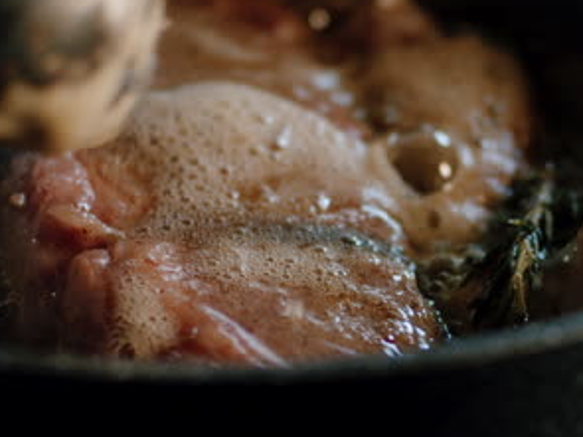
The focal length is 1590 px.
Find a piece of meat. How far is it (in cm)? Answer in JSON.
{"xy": [214, 238], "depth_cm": 40.4}
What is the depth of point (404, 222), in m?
0.438
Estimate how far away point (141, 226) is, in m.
0.408
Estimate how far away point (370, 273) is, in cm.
40.2
